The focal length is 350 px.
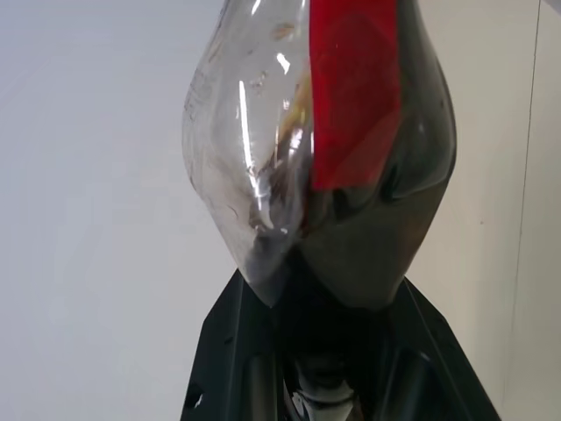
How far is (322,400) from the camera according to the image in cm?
7.5

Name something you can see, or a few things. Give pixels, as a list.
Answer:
- red label [351, 88]

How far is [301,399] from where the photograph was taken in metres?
0.08

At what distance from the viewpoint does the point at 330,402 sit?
75mm

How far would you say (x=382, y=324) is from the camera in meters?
0.07

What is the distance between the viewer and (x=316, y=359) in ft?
0.23
